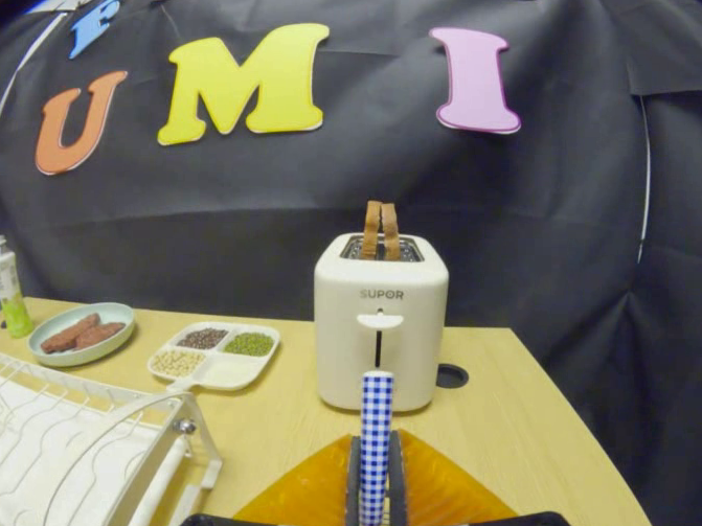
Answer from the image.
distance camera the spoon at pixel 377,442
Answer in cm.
about 11.3 cm

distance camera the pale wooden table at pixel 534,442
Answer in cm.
about 24.1 cm

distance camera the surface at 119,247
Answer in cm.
about 59.9 cm

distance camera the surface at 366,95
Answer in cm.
about 53.7 cm

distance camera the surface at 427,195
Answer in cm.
about 56.5 cm

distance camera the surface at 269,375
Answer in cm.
about 37.2 cm

